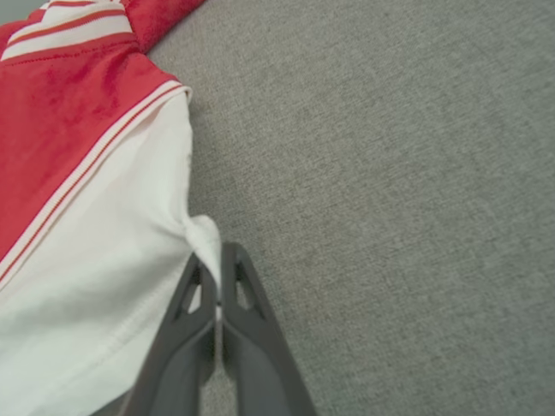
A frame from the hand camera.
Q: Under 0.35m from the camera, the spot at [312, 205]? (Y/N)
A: Y.
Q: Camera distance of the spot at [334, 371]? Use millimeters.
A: Around 126mm.
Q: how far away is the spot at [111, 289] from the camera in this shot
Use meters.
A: Maybe 0.119m.
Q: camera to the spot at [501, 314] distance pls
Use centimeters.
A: Roughly 12.2cm.
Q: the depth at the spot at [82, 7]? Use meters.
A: Estimated at 0.197m.
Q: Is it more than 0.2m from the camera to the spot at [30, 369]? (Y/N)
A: N.
